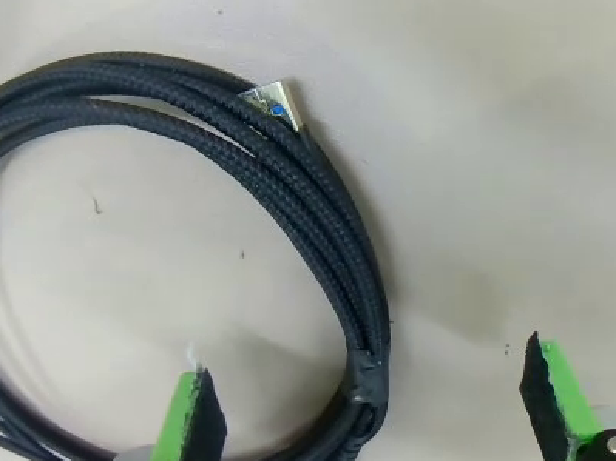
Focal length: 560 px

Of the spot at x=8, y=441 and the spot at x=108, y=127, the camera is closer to the spot at x=108, y=127.
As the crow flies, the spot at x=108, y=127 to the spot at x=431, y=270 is 9.5 centimetres.
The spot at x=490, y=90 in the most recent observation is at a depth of 12.5 centimetres.
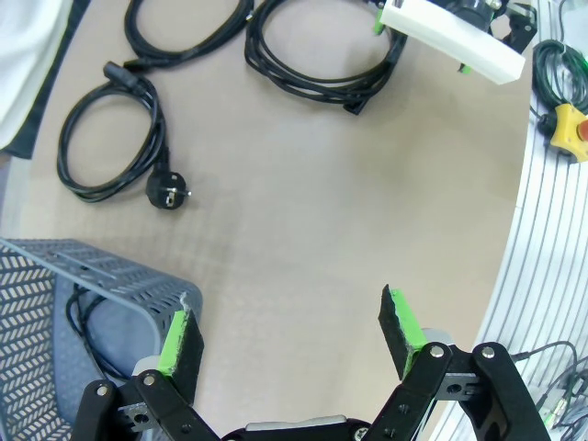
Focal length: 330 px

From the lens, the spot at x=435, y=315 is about 32.3 centimetres away.
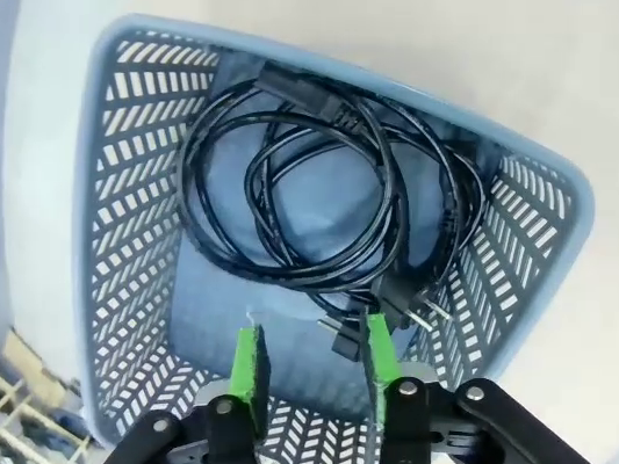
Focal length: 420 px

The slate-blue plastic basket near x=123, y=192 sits 22.5 centimetres from the camera.
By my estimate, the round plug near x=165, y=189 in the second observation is 30.1 centimetres from the camera.
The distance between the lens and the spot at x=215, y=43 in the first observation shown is 12.8 centimetres.
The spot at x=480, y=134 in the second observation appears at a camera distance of 31.4 centimetres.
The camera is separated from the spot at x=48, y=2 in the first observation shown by 12.7 centimetres.
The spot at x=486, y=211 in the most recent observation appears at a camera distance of 25.2 centimetres.
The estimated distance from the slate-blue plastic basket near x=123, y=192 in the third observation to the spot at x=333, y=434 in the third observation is 27.2 centimetres.
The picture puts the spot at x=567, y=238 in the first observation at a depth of 14.0 centimetres.
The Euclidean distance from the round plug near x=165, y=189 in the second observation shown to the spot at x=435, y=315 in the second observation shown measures 30.2 centimetres.
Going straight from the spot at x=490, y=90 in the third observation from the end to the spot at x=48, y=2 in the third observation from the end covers 11.4 centimetres.
